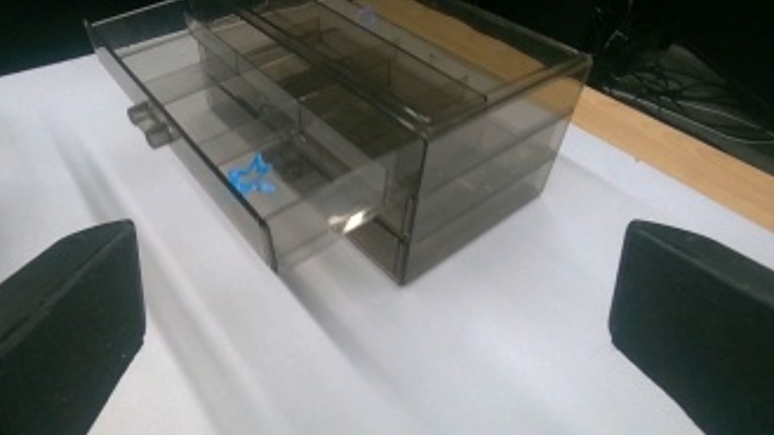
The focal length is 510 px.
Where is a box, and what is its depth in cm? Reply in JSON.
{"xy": [250, 78], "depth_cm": 30.9}
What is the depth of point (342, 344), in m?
0.27
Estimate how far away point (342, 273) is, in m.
0.30
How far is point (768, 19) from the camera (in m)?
1.41
